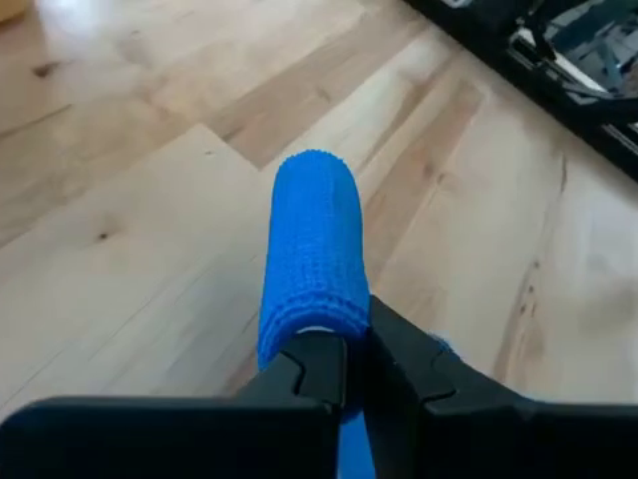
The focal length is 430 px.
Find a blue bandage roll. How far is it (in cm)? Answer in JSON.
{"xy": [317, 284], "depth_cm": 9.6}
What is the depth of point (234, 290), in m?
0.197
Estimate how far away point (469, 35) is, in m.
0.452
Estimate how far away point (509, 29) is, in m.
0.439
